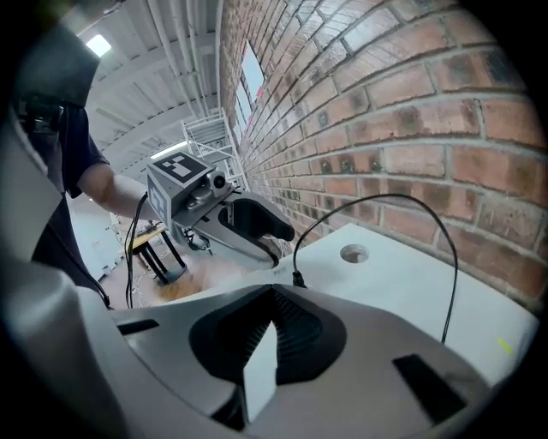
(1) Need to know if the surface at (240, 159) is further from the camera than the surface at (215, 216).
Solution: Yes
(2) Is the surface at (167, 138) nearer the camera than the surface at (300, 148), or is it the reverse?
Solution: surface at (300, 148)
(3) If you stretched a string from the surface at (327, 209) straight to the surface at (222, 241), how long would it be, in inches?
Solution: 14.8
(4) How far away from the viewer does the surface at (222, 241) sit, in inches?
Solution: 4.9
(5) Estimate the camera's range to the surface at (182, 145). I need it in inches.
Solution: 104.9
